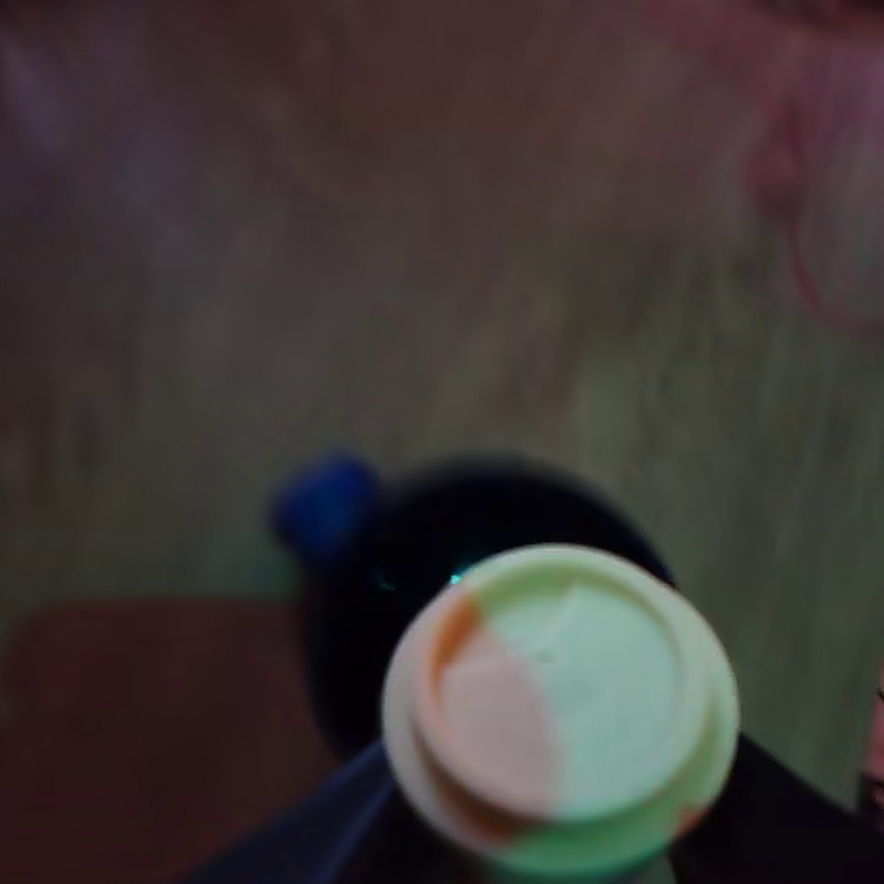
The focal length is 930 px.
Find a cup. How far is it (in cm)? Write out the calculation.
Pixel: (564, 719)
Opposite edges: (440, 835), (679, 597)
Apparent size = sqrt((679 - 440)^2 + (835 - 597)^2) = 337 px
True size ≈ 3.5 cm
Distance = focal length * true size / apparent size = 930 * 3.5 / 337 = 9.7 cm
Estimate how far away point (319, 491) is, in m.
0.272
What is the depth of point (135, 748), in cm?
26.6
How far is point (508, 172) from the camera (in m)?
0.373
